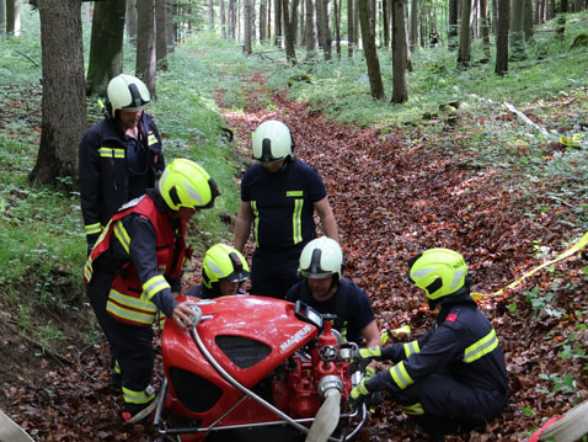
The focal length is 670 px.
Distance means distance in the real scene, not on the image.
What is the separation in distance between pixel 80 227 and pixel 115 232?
3082mm

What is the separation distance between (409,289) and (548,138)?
564cm

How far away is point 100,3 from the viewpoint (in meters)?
11.6

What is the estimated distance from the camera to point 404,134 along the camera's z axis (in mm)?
15270

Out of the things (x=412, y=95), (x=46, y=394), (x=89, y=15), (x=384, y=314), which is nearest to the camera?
(x=46, y=394)

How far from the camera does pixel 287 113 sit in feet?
75.3

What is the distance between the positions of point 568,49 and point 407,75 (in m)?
6.25

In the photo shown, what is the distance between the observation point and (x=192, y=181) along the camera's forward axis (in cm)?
500

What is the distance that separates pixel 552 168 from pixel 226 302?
6690mm

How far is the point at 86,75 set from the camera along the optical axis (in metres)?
12.6

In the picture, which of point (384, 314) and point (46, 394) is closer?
point (46, 394)

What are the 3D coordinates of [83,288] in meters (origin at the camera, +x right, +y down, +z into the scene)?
(-2.18, 0.70, 7.21)

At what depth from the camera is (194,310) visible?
15.6 feet

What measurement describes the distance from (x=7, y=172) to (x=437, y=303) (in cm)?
634

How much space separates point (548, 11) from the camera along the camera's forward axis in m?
37.8

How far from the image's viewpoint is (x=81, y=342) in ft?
21.9

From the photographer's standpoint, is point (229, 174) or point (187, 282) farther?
point (229, 174)

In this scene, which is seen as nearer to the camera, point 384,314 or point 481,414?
point 481,414

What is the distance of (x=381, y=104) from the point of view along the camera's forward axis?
62.3 feet

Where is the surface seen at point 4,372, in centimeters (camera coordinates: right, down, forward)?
(-230, 121, 562)

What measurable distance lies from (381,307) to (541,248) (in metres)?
2.00

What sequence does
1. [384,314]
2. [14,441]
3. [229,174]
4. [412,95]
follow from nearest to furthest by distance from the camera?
1. [14,441]
2. [384,314]
3. [229,174]
4. [412,95]

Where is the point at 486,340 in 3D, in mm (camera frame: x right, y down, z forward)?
(1444, 896, 4874)
